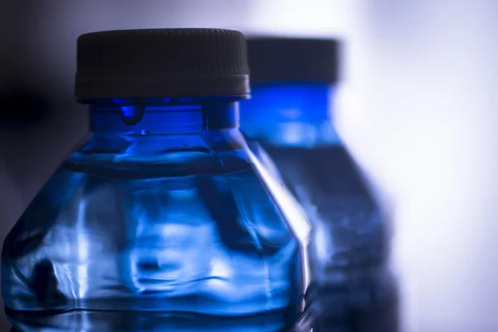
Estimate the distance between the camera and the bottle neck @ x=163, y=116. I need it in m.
0.197 m
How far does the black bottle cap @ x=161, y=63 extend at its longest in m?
0.029 m
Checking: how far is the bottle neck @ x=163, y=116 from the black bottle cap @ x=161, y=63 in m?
0.014 m
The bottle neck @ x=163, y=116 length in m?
0.027 m
